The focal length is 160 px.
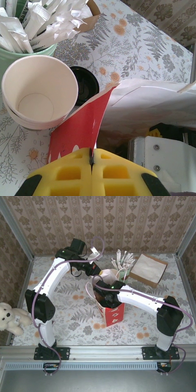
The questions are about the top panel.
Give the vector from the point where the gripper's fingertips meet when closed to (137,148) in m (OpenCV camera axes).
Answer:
(0.045, 0.018, 0.076)

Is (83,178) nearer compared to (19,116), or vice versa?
(83,178)

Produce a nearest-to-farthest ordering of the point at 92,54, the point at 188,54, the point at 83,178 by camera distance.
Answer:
the point at 83,178 → the point at 92,54 → the point at 188,54

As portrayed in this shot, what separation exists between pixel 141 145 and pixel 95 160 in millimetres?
109

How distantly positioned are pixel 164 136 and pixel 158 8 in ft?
1.874

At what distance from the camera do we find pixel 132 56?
49.6 centimetres

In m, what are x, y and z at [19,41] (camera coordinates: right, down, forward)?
(-0.082, -0.059, 0.161)

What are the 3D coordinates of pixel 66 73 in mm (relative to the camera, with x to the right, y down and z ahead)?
(-43, -33, 215)

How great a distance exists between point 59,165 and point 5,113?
0.281 metres

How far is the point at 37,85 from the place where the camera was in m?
0.258

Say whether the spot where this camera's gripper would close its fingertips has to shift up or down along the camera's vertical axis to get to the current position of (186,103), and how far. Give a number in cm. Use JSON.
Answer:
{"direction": "up", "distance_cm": 2.9}

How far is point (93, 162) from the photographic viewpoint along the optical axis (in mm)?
73

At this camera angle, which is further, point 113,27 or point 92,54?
point 113,27

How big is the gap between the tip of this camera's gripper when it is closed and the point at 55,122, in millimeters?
104

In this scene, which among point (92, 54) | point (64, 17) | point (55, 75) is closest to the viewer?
point (64, 17)

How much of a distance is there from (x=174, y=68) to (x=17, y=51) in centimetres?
52.3

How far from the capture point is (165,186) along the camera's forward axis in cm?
15.2

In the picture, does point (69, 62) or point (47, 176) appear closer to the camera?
point (47, 176)

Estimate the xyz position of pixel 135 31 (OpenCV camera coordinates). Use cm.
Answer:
(12.7, -22.5, 54.5)

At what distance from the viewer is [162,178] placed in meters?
0.155

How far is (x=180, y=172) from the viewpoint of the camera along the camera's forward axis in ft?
0.526

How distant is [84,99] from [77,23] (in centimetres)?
21.4

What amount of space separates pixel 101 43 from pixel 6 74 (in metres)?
0.339

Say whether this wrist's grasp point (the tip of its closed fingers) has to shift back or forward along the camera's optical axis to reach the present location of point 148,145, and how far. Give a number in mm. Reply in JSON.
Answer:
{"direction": "forward", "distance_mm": 75}

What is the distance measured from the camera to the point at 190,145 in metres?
0.194

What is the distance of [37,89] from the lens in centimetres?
27.2

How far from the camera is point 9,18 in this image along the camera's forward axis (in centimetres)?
12.4
